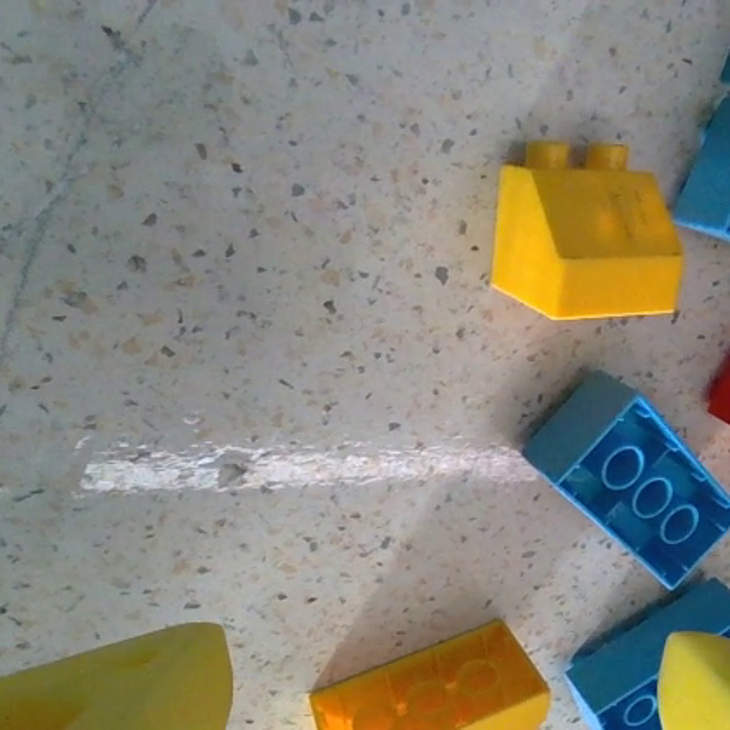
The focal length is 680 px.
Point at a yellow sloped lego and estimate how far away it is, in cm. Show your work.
Pixel: (583, 242)
Endpoints: (495, 227), (679, 237)
Apparent size = √((679 - 495)² + (237 - 227)²) = 184 px
Actual size ≈ 4.1 cm
Distance = focal length · actual size / apparent size = 680 · 4.1 / 184 = 15.2 cm
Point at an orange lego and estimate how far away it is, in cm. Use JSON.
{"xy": [430, 710], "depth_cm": 18.9}
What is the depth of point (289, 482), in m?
0.169
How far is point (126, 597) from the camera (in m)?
0.166
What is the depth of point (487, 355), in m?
0.175
